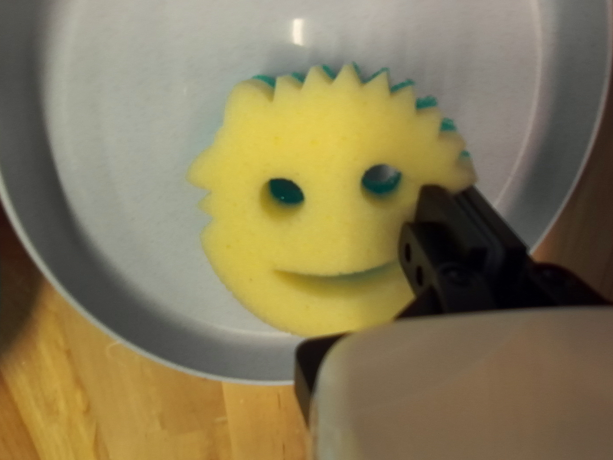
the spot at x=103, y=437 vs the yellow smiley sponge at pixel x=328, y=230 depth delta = 8.7 centimetres.
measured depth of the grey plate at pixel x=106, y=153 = 17.7 centimetres.
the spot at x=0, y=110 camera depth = 14.3 centimetres.
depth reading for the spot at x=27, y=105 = 15.4 centimetres.
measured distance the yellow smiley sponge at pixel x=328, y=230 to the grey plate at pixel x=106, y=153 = 9.6 centimetres.
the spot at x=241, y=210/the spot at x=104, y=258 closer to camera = The spot at x=241, y=210.
